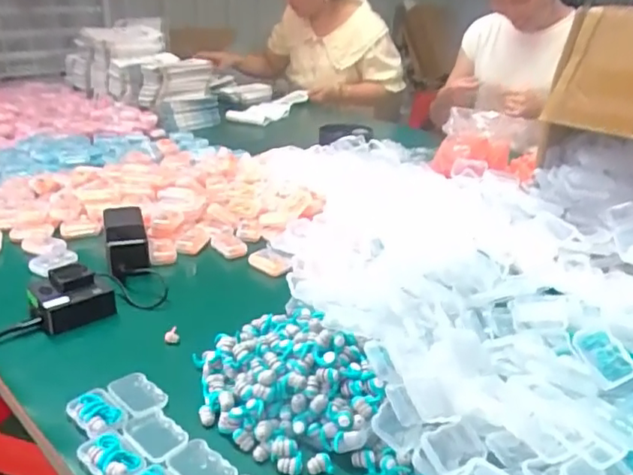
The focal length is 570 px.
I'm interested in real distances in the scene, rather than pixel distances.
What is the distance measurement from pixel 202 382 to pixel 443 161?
73.1 centimetres

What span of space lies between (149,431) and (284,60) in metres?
1.683

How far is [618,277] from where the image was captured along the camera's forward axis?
0.708 m

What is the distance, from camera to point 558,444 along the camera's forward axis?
1.459 feet

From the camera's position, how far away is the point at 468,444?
47.5 centimetres

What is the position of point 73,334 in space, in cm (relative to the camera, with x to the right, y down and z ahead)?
(-26.8, 10.6, 62.0)

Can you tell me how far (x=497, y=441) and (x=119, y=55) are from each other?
152.5 centimetres

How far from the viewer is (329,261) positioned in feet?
2.308

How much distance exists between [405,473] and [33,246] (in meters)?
0.620

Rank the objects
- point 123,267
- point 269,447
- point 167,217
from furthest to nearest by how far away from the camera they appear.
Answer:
point 167,217, point 123,267, point 269,447

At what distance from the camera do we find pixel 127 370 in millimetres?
565

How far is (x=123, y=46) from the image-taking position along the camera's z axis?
5.239 feet

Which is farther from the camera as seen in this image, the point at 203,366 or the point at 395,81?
the point at 395,81

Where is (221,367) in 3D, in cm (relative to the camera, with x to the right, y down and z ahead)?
(-9.1, 12.4, 54.5)

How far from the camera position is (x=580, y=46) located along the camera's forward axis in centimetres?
77.1

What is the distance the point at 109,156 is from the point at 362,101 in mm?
857

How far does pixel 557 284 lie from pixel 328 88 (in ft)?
3.881

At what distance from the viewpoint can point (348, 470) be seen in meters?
0.470

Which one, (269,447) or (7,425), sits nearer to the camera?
(269,447)

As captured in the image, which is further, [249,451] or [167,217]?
[167,217]

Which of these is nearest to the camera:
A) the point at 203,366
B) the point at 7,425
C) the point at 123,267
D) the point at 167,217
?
the point at 203,366

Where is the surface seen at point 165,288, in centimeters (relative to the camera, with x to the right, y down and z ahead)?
(-18.7, 6.3, 70.1)

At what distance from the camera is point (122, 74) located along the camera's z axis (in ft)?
4.961
